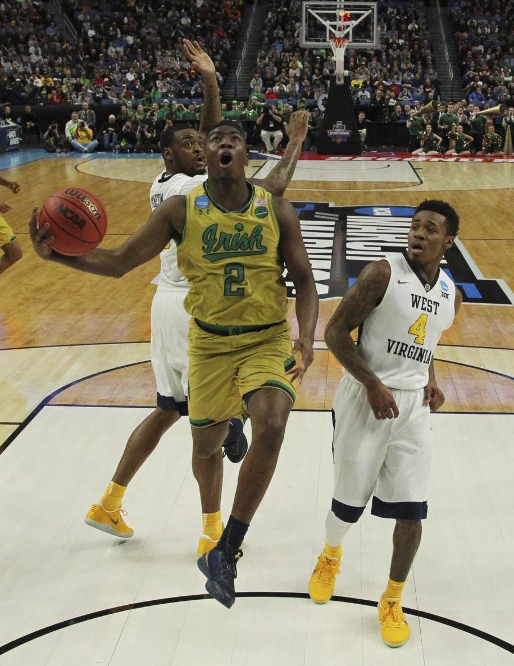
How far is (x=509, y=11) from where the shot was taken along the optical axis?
31730 millimetres

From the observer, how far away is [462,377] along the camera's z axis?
7.11m

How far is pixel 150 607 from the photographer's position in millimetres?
3889

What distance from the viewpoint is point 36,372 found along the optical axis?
23.7 ft

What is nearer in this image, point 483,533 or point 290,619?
point 290,619

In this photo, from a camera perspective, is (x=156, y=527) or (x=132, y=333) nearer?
(x=156, y=527)

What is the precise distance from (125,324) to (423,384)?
5285 millimetres

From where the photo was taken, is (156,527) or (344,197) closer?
(156,527)

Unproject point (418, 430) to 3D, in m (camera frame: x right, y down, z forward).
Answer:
(0.67, 0.40, 3.61)

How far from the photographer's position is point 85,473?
5.31m

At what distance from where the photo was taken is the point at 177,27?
3048 cm

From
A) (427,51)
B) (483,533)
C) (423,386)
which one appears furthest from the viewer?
(427,51)

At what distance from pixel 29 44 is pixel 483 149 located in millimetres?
15695

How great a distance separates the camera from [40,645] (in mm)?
3612

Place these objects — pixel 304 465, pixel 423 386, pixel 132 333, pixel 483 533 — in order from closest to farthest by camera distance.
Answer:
pixel 423 386 < pixel 483 533 < pixel 304 465 < pixel 132 333

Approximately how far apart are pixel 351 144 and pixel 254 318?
20.7m

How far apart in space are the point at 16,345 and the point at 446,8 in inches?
1181

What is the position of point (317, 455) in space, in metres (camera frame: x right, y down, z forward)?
(0.39, 0.79, 5.62)

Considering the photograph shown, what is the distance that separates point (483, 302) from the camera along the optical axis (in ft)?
30.5

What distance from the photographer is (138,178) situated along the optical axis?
18.7 meters

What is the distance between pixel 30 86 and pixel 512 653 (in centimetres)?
2571

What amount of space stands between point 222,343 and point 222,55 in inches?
1094

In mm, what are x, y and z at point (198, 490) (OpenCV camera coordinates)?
(-346, 924, 5107)
